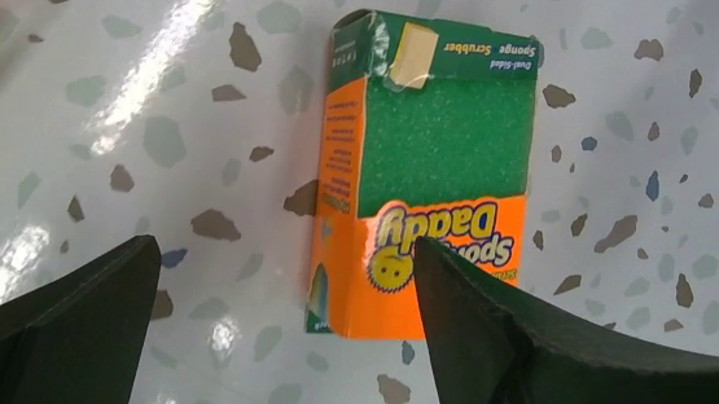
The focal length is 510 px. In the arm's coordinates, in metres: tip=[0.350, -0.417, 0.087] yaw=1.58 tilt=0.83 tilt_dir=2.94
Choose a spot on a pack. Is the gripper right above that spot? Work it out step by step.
Pack: at (434, 184)
Spot straight below the gripper: (255, 214)
Offset right in the picture ≈ 0.059 m
Offset up in the picture ≈ 0.015 m
Picture right, in the arm's axes = (cos(yaw), sin(yaw)) = (cos(1.58), sin(1.58)) = (-0.009, 1.000)
Picture up, in the arm's axes = (-sin(yaw), cos(yaw)) = (-1.000, -0.009)
Move = offset right × picture right + offset up × picture up = 0.059 × (-0.009, 1.000) + 0.015 × (-1.000, -0.009) = (-0.016, 0.059) m
New position = tip + move = (0.350, -0.417) + (-0.016, 0.059) = (0.334, -0.358) m
Length of the move = √((-0.016)² + 0.059²) = 0.061 m
Lined up (within 0.02 m)? 0.061 ≥ 0.02, so no
